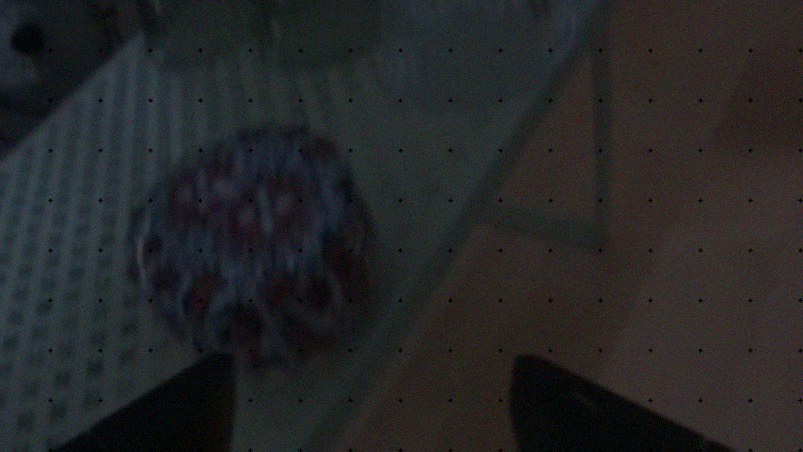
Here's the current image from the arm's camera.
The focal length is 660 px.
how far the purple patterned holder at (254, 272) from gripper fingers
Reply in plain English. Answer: Distance from the fingertips to the purple patterned holder at (254, 272): 5 cm.
